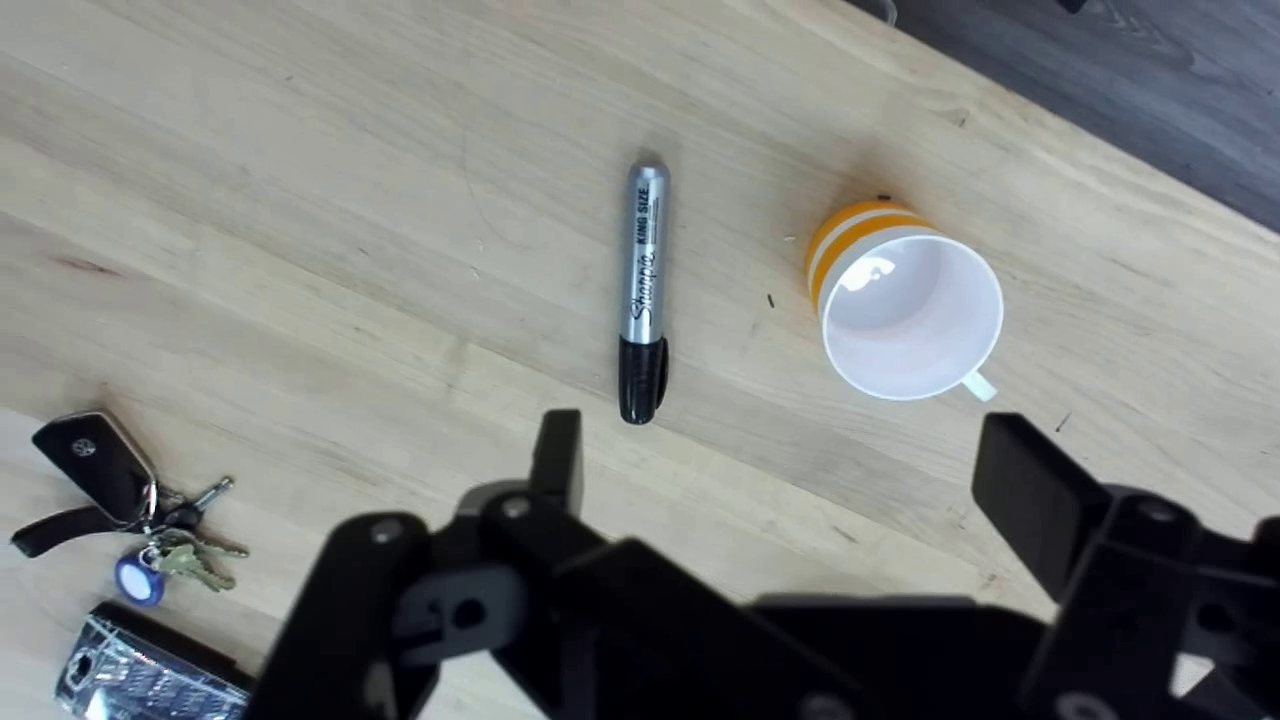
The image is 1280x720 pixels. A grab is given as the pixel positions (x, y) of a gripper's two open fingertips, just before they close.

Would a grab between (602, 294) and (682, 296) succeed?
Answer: Yes

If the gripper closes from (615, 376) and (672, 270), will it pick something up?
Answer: No

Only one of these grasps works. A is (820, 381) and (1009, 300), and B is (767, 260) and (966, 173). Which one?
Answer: A

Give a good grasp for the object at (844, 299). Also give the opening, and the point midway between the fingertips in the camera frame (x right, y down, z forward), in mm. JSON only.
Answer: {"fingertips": [[796, 318], [948, 210]], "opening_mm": 90, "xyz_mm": [114, -49, 373]}

